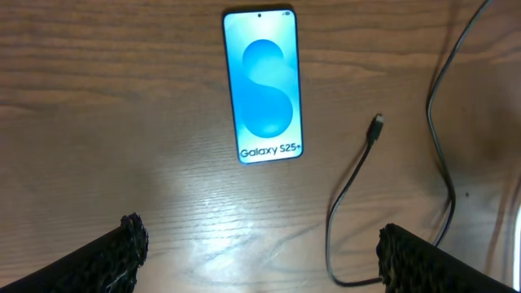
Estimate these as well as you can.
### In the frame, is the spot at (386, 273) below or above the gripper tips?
below

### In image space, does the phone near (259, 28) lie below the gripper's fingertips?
no

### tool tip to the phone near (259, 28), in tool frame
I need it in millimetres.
left: 3 mm / up: 62 mm / forward: 214 mm

